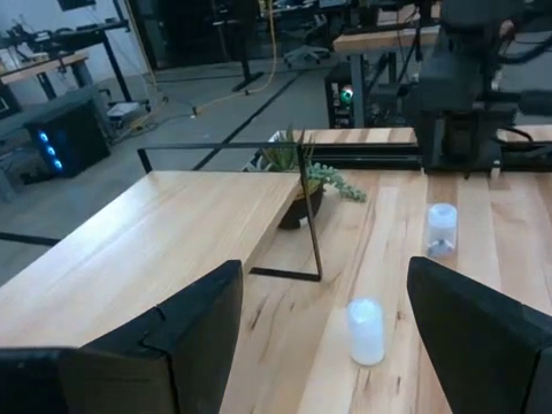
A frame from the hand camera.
Input: Give me the difference in range between pixel 428,184 and pixel 352,271, the first being farther.
[1] 5.8 centimeters [2] 8.9 centimeters [3] 3.8 centimeters [4] 13.6 centimeters
Output: 4
Input: Give me the difference in range between pixel 228,54 and pixel 116,255, the first being farther.
[1] 2243.6 centimeters [2] 4881.0 centimeters [3] 1031.3 centimeters [4] 474.1 centimeters
Output: 4
Input: Give me the difference in range between pixel 185,222 and pixel 234,247, the first being farther.
[1] 4.5 centimeters [2] 8.1 centimeters [3] 14.5 centimeters
Output: 1
Input: What depth does the camera see pixel 476,166 at?
[1] 58.7 centimeters [2] 83.8 centimeters
Output: 1
